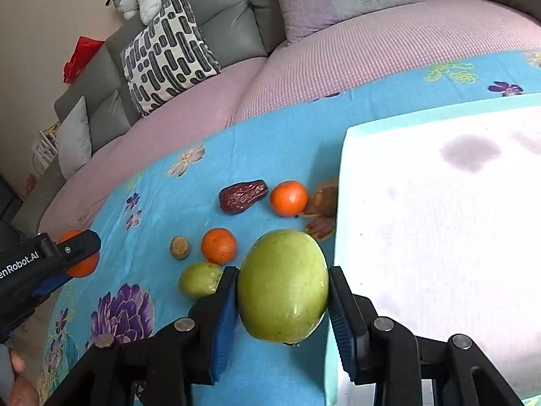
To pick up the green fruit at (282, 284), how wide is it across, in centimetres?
3.6 centimetres
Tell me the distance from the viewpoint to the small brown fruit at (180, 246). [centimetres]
29.0 centimetres
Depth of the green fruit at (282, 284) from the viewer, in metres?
0.096 metres
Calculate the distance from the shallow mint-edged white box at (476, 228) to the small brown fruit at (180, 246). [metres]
0.288 metres
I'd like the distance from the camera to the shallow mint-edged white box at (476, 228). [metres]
0.155 metres
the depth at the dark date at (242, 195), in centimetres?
28.5 centimetres
